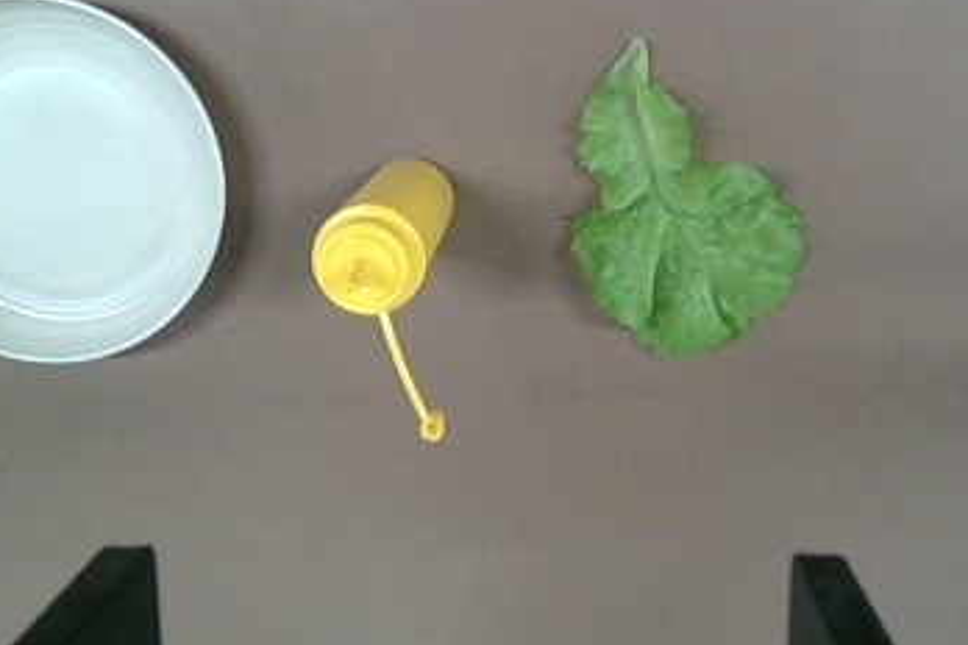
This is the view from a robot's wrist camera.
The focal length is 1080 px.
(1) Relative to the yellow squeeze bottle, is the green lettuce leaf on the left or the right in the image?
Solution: right
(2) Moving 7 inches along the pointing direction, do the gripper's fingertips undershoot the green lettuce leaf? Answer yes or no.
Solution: yes
